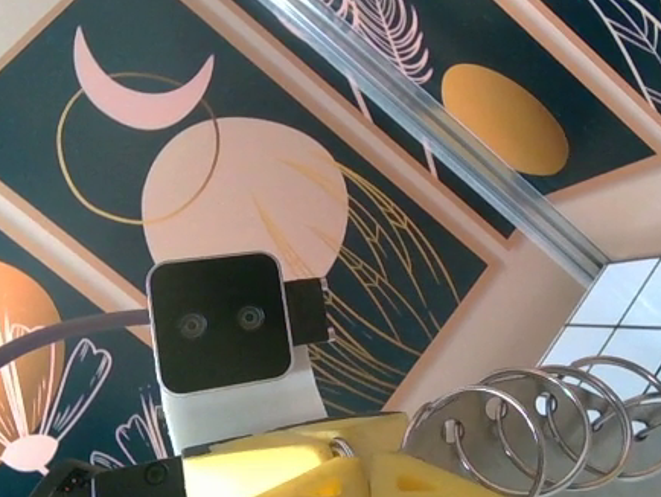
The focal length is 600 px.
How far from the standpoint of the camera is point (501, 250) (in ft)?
2.634

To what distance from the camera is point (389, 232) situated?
30.72 inches

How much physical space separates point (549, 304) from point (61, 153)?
0.645m

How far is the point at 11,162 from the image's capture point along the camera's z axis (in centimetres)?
70.8

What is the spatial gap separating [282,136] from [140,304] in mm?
269

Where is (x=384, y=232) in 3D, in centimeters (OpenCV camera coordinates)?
(7.1, -2.0, 78.0)

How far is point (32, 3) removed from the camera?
730 millimetres

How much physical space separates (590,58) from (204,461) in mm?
534

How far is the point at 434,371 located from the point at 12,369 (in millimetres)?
499

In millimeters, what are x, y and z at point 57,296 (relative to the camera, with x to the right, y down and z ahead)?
(-314, 55, 702)

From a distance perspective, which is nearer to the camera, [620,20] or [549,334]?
[620,20]

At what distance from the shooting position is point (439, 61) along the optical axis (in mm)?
699

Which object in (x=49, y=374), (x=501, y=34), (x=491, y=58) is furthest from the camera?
(x=49, y=374)

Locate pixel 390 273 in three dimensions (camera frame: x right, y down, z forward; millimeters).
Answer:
(78, 33, 775)

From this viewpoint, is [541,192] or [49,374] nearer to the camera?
[49,374]

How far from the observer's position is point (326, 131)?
0.780 metres

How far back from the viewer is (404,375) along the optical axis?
2.496 feet

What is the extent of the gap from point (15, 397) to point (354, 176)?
0.474 metres

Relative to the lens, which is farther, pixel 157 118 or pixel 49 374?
pixel 157 118

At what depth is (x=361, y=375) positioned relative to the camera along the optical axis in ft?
2.469

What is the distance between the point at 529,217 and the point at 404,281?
0.620ft

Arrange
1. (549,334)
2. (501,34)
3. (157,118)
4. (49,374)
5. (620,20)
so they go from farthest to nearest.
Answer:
(549,334), (157,118), (49,374), (501,34), (620,20)

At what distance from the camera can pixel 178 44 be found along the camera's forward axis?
757 millimetres
